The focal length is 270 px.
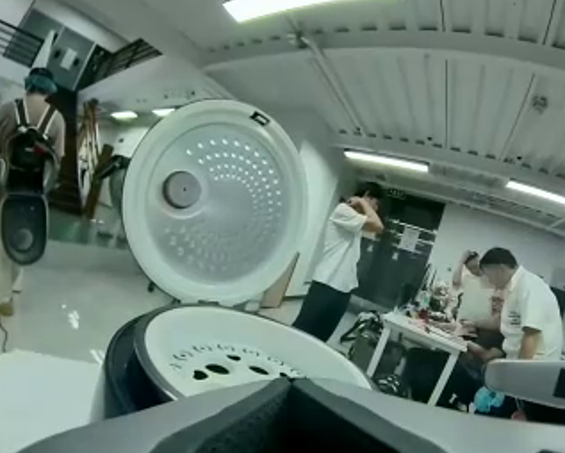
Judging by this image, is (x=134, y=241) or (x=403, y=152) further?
(x=403, y=152)

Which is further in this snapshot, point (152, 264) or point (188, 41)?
point (188, 41)

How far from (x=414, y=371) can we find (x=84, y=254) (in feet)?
11.631

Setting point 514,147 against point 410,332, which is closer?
point 410,332

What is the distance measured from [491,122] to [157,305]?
390.2 centimetres

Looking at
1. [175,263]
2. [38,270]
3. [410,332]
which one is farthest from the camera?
[38,270]

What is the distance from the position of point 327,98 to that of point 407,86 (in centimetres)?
108.4

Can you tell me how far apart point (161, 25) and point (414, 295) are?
12.878 ft

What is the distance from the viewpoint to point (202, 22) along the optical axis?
8.030 ft

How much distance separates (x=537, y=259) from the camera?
3452mm

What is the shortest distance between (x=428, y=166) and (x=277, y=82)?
2.198 m

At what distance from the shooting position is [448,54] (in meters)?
1.620

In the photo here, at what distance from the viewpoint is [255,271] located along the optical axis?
0.392 meters

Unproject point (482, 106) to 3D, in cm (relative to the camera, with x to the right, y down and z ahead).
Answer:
(195.7, -122.8, 219.4)

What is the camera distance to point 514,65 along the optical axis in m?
1.372

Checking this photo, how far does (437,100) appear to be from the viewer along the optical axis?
8.130 ft

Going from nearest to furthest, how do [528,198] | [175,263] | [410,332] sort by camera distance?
[175,263] → [410,332] → [528,198]

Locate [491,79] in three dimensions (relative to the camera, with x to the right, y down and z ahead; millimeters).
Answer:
(1770, -1300, 1819)

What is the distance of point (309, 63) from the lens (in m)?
2.657

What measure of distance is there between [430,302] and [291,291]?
6.652 ft

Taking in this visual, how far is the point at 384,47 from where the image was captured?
1846 millimetres

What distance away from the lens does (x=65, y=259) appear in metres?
2.450

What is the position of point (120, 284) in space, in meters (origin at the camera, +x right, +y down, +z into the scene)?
(-1.690, 0.582, 2.519)
